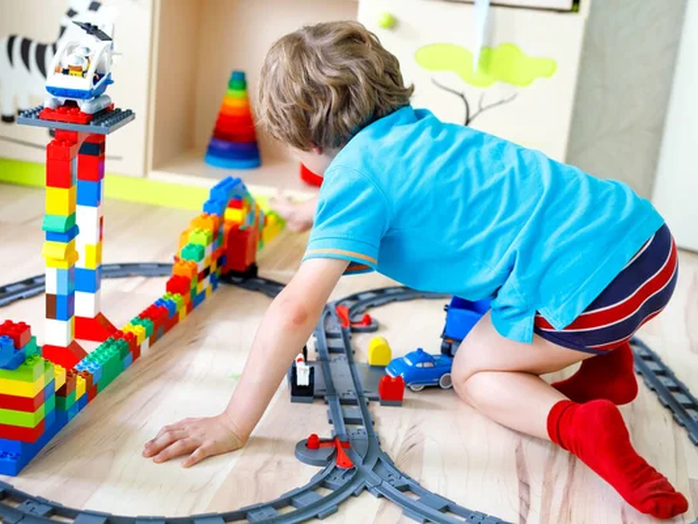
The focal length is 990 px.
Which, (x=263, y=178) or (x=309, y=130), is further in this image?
(x=263, y=178)

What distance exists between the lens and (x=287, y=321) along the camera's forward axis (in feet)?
3.35

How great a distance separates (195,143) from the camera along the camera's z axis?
224cm

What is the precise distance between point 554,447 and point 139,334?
1.73 feet

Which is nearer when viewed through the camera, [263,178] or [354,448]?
[354,448]

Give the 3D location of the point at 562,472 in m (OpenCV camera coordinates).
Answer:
(0.24, 0.24, 1.11)

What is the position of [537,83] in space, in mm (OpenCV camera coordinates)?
(347, -329, 1822)

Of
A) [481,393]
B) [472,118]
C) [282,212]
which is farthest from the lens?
[472,118]

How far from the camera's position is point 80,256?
3.89ft

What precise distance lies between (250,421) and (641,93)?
1368 millimetres

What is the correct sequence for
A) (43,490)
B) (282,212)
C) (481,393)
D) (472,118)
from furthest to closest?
(472,118), (282,212), (481,393), (43,490)

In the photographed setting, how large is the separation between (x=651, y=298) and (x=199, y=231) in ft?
2.23

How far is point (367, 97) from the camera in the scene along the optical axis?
109 centimetres

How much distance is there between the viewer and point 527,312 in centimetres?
112

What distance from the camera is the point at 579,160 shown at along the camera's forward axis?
216 centimetres

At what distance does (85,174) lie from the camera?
1147 mm

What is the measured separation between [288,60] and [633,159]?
126 centimetres

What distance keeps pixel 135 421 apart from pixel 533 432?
18.0 inches

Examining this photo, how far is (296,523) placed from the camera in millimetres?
951

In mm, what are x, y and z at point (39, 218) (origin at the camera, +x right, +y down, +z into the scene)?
(-565, -80, 1814)

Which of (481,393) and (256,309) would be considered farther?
(256,309)

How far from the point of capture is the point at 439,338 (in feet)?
4.82

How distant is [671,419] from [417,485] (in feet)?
1.34
